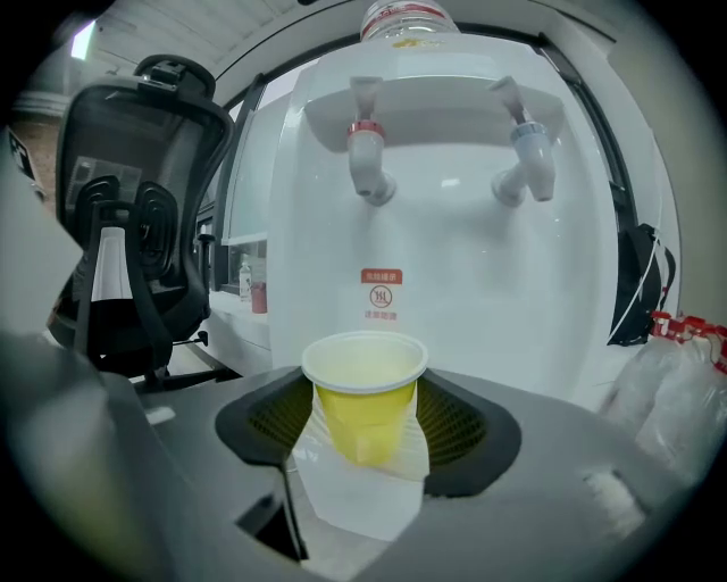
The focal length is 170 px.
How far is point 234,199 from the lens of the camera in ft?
3.402

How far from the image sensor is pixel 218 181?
0.971m

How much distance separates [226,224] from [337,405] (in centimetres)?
148.8

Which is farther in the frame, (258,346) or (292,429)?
(258,346)

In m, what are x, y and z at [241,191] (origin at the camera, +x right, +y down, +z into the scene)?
(-0.896, -0.702, 1.009)

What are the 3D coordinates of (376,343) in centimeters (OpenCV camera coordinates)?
(0.8, 3.5, 10.2)

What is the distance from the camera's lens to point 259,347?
21.51 inches

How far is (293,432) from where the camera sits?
6.6 centimetres

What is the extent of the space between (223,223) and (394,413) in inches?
60.45

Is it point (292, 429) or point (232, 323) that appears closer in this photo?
point (292, 429)

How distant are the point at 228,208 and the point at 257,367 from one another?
1.178 m

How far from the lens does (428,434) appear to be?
7.0 centimetres

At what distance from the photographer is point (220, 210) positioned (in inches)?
39.57

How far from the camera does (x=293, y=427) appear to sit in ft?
0.217

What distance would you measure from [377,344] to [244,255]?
4.161 feet

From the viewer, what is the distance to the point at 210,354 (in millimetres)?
700

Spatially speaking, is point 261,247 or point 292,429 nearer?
point 292,429

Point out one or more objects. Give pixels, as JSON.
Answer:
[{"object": "cup", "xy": [364, 399]}, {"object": "water dispenser", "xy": [454, 263]}]
